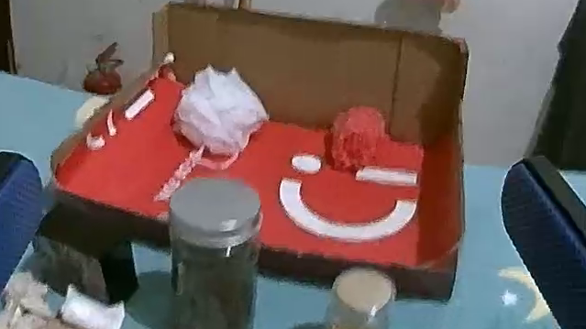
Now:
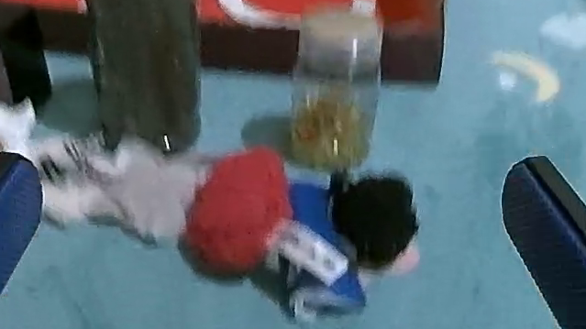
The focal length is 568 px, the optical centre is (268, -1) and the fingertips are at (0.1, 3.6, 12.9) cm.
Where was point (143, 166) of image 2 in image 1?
out of view
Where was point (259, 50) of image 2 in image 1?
[306, 268]
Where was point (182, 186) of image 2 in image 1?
out of view
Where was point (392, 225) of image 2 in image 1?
out of view
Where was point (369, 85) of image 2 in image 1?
[383, 321]
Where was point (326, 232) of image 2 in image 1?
out of view
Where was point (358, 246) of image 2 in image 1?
out of view
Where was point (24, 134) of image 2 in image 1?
out of view
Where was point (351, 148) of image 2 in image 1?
out of view
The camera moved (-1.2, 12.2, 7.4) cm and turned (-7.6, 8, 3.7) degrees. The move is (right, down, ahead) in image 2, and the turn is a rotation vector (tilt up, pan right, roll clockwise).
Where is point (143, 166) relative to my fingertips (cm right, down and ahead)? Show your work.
In image 1: out of view, so can't triangulate
Depth by eye: about 26.6 cm
Right of the camera: about -6.1 cm
Down from the camera: about 8.2 cm
Offset = (right, down, depth) - fingertips = (-6.1, 8.2, 26.6) - (0.1, 3.6, 12.9) = (-6.2, 4.6, 13.7) cm
Between the fingers? no
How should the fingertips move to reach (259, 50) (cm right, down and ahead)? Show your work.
In image 1: (306, 268)
Lens distortion: too large to triangulate
Depth by eye: about 36.0 cm
Right of the camera = (x - centre x) * depth / focal length = (259 - 268) * 36.0 / 568 = -0.6 cm
Down from the camera = (y - centre y) * depth / focal length = (50 - (-1)) * 36.0 / 568 = 3.2 cm
Offset = (right, down, depth) - fingertips = (-0.6, 3.2, 36.0) - (0.1, 3.6, 12.9) = (-0.7, -0.4, 23.1) cm
Between the fingers? no
